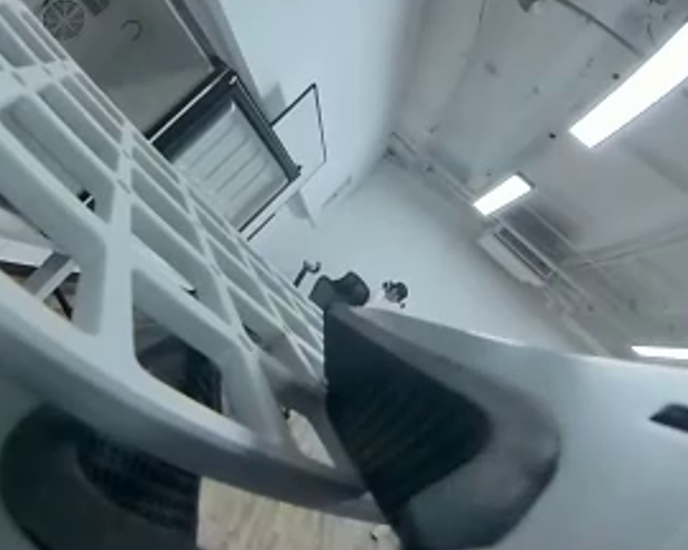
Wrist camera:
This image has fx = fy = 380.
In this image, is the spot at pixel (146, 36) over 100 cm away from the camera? no
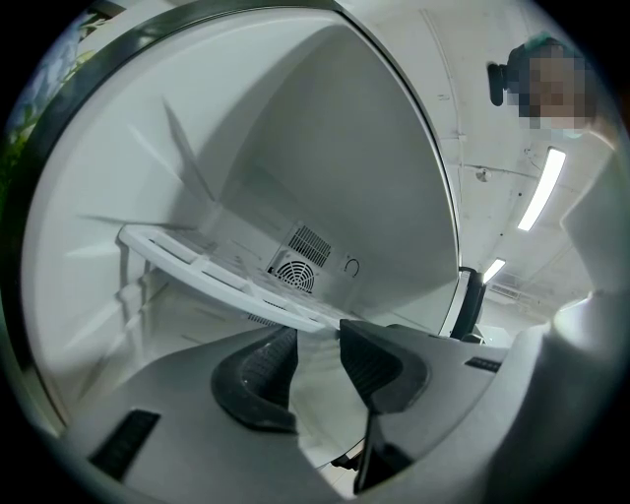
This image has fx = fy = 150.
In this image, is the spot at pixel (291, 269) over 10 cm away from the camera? yes
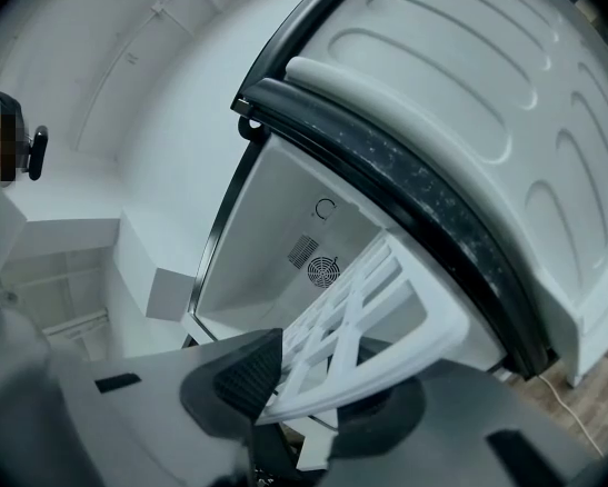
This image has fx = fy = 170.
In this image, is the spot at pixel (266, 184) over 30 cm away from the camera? no
